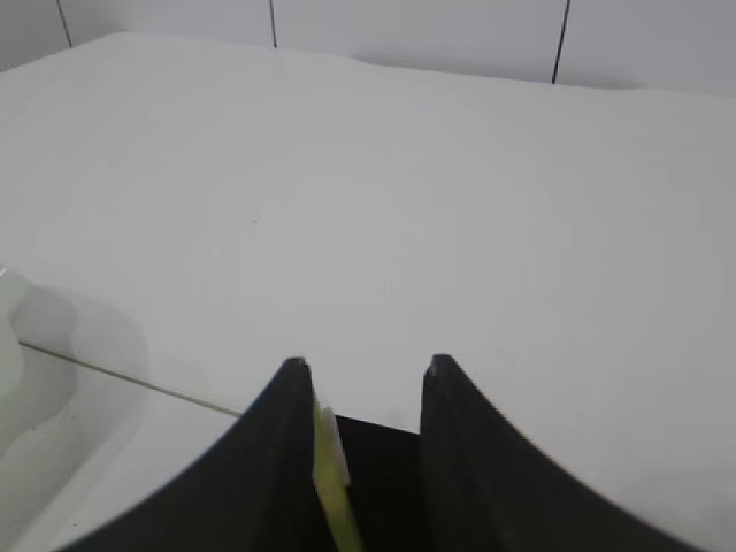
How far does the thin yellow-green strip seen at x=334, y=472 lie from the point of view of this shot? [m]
0.167 m.
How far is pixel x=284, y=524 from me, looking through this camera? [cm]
8.4 cm.
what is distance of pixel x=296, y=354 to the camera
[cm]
33.5 cm.
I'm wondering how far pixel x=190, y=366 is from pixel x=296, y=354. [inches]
2.4 in.
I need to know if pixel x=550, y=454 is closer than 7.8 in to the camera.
Nope.
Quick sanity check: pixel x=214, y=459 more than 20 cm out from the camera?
Nope.
